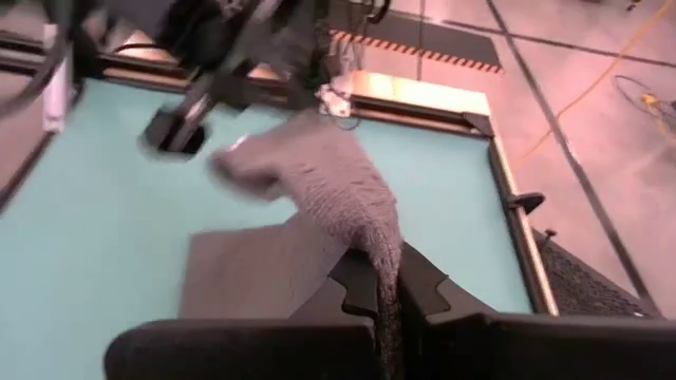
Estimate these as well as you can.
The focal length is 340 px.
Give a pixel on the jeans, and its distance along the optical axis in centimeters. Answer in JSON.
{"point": null, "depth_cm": null}
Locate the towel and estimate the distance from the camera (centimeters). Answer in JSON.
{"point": [386, 260], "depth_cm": 8}
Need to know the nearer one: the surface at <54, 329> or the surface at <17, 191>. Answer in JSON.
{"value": "surface at <54, 329>"}
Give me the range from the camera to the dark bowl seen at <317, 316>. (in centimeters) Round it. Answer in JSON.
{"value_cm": null}
